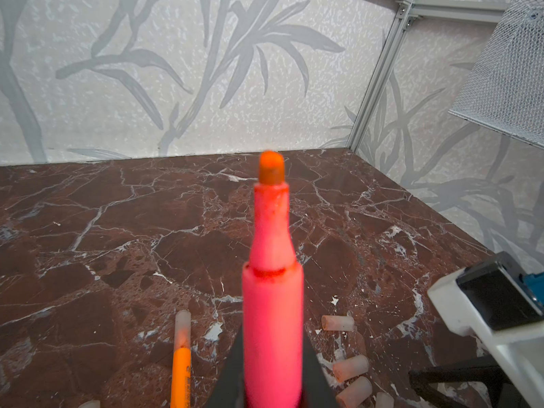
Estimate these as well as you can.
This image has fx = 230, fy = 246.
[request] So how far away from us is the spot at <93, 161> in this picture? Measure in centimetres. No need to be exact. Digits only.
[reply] 43
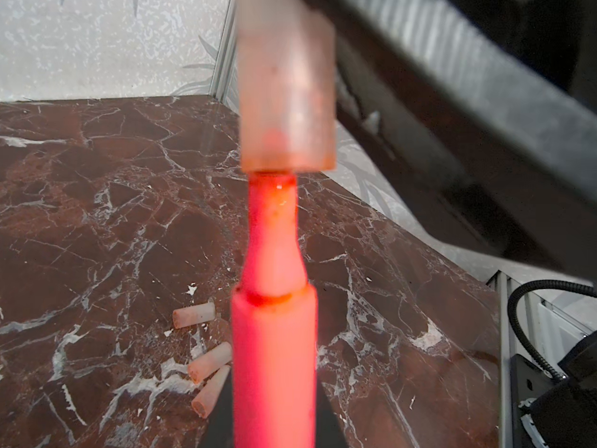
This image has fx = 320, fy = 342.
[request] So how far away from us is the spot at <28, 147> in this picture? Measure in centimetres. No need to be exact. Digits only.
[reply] 37
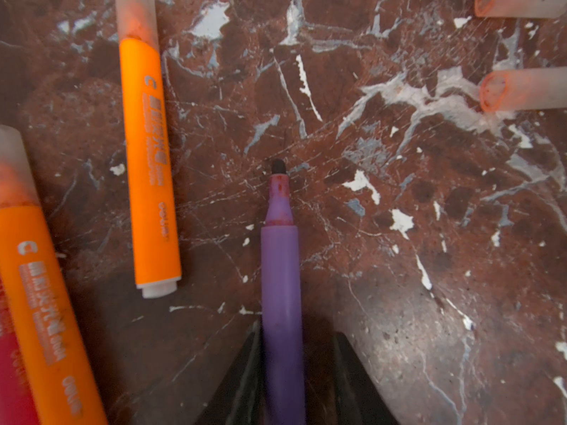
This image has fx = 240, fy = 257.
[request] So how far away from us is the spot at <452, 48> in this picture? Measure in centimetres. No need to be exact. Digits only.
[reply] 11
